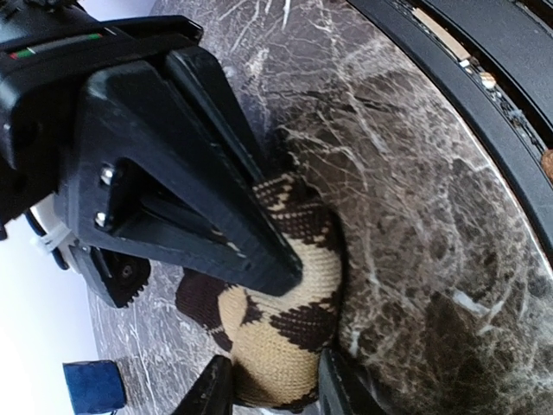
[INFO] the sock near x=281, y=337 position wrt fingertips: right: 2 mm, up: 10 mm, forward: 3 mm
